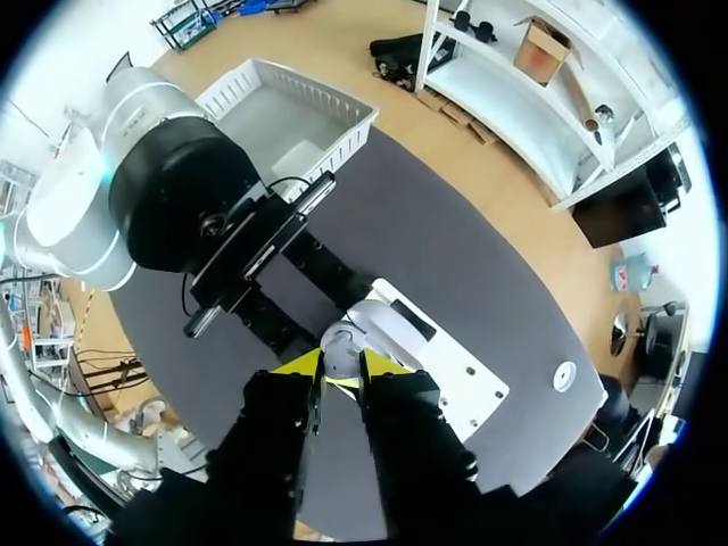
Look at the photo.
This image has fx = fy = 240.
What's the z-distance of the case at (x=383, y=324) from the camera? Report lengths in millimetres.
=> Approx. 106 mm.
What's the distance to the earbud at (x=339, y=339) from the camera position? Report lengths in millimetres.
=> Approx. 113 mm.
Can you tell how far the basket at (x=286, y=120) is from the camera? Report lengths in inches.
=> Approx. 15.2 in.
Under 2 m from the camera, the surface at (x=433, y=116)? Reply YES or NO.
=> YES.
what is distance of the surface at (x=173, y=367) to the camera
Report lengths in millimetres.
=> Approx. 331 mm.
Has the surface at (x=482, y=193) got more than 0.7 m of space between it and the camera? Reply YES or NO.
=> YES.
